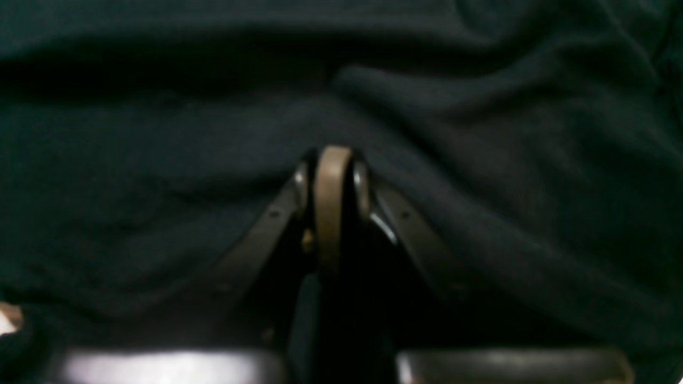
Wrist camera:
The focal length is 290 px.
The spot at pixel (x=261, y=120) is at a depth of 14.5 centimeters.
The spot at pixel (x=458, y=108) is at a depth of 13.1 centimeters.
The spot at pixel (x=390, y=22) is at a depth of 14.3 centimeters.
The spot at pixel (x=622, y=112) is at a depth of 12.4 centimeters.
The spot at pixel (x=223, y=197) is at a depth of 13.5 centimeters.
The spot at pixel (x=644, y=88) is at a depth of 12.8 centimeters.
